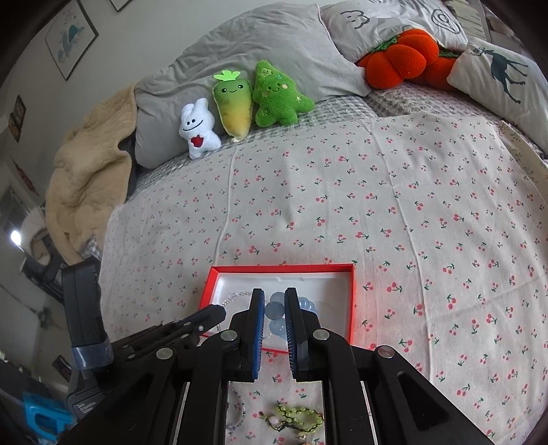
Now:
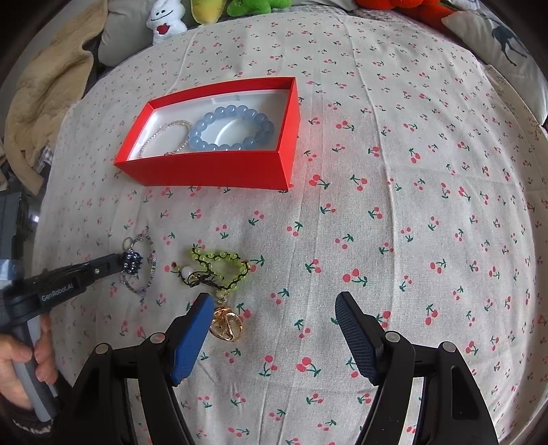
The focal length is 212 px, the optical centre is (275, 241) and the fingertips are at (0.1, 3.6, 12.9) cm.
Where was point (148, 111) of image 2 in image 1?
[214, 275]
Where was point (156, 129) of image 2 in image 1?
[226, 296]
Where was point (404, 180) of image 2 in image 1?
[442, 331]
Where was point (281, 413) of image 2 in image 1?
out of view
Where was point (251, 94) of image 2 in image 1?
[314, 277]
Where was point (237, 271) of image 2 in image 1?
[315, 421]
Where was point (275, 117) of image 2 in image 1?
[340, 303]
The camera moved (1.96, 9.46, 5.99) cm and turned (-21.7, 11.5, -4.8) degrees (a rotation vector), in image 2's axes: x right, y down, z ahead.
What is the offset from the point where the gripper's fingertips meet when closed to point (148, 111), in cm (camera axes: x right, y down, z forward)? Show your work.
Match in image 1: (214, 275)
Lens distortion: too large to triangulate
Depth by eye ≈ 18.4 cm
Right of the camera ≈ -15.1 cm
Down from the camera ≈ -15.5 cm
From the fingertips = (right, down, depth) - fingertips = (-15.1, -15.5, 18.4) - (0.1, 3.6, 12.9) = (-15.2, -19.1, 5.5) cm
Between the fingers? no
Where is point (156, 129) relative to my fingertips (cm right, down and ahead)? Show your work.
Match in image 1: (226, 296)
Lens distortion: too large to triangulate
Depth by eye ≈ 18.7 cm
Right of the camera ≈ -13.4 cm
Down from the camera ≈ -12.6 cm
From the fingertips = (right, down, depth) - fingertips = (-13.4, -12.6, 18.7) - (0.1, 3.6, 12.9) = (-13.5, -16.2, 5.8) cm
Between the fingers? no
